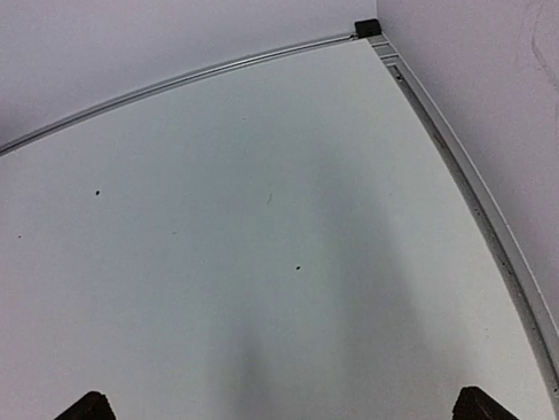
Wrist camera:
Can you tell if the point at [327, 240] is more than 0.2 m away from the camera? Reply YES or NO.
YES

How far back from the lens is the point at [110, 109]?
0.443 m

What's the camera depth reading for the point at [443, 183]?
0.275 m

